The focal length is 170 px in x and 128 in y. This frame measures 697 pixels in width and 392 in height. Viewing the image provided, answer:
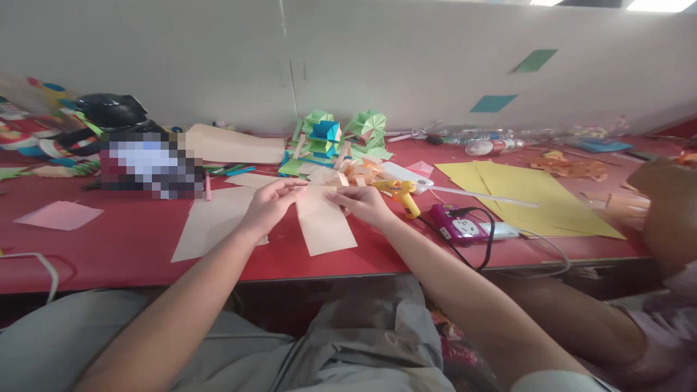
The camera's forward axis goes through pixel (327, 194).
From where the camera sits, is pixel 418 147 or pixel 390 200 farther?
pixel 418 147

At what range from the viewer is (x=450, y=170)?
0.495 metres

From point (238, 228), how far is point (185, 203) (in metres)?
0.227

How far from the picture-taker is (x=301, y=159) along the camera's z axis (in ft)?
1.634

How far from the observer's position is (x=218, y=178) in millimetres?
451

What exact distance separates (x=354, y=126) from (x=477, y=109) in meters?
0.417

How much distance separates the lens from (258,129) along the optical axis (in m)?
0.621

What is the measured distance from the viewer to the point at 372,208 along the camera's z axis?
26.9cm

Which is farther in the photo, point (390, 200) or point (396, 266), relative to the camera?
point (390, 200)

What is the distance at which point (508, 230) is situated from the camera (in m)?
0.317

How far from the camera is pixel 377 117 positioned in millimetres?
509

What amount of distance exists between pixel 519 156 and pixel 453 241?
56.8 centimetres

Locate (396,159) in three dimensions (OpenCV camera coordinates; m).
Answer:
(0.215, -0.144, 0.536)

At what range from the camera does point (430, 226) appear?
0.336 m

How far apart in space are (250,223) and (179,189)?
0.856 feet

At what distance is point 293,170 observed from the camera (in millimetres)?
461

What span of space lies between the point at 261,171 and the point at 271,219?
27.5 cm

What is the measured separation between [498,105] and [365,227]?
0.727 meters

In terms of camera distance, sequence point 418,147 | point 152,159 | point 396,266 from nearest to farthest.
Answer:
point 396,266
point 152,159
point 418,147

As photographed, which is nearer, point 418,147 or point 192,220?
point 192,220

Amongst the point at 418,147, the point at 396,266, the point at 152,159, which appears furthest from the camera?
the point at 418,147

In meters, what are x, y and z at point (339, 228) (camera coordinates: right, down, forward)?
(0.018, 0.067, 0.253)

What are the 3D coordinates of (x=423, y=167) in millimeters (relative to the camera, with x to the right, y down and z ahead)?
(256, -95, 456)
